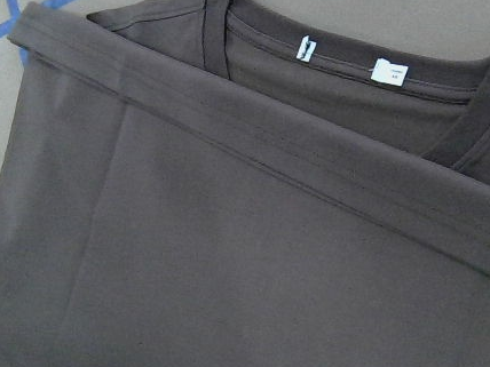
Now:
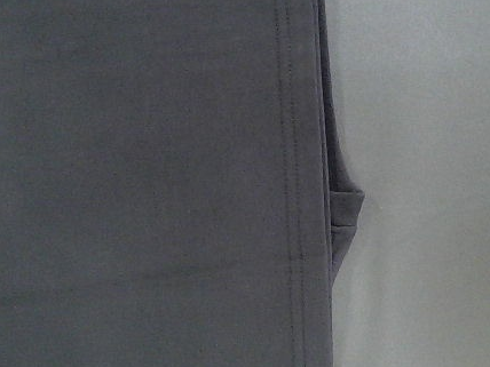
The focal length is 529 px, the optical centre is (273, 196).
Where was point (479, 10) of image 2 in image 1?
out of view
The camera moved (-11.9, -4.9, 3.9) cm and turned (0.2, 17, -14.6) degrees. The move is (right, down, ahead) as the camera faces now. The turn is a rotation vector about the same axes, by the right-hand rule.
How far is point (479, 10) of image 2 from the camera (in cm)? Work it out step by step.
Same point in image 1: out of view, so can't triangulate
Depth by eye ≈ 28.5 cm
